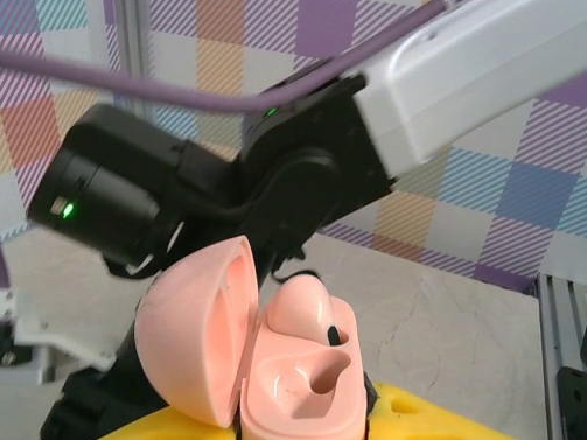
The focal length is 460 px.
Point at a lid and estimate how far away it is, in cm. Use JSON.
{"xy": [196, 314], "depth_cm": 6.7}
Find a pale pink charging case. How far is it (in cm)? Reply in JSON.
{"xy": [211, 357], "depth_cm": 7.1}
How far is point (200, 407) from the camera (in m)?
0.067
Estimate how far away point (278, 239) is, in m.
0.216
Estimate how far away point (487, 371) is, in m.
0.516
